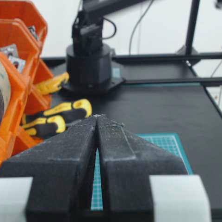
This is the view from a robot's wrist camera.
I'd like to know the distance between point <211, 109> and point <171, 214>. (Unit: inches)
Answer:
I get 26.2 inches.
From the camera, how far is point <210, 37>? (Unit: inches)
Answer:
The depth is 65.1 inches.
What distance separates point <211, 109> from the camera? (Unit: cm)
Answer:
Around 69.1 centimetres.
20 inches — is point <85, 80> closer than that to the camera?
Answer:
no
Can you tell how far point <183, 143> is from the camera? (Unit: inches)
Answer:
23.3 inches, roughly.
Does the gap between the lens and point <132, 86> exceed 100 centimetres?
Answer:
no
